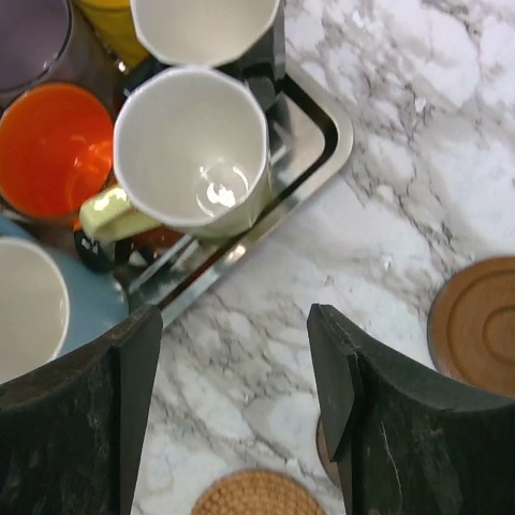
(1) Along the line the hand is pointing, how far ahead of the fingertips does the purple cup lie?
Solution: Approx. 20.2 centimetres.
(2) How far is the dark wooden coaster at pixel (513, 322) beyond where the jaws currently end, along the gripper axis?
Solution: That'd be 6.6 centimetres.
(3) I need to know whether the woven coaster at pixel (250, 493) is less than 10 centimetres from the hand's fingertips.
Solution: No.
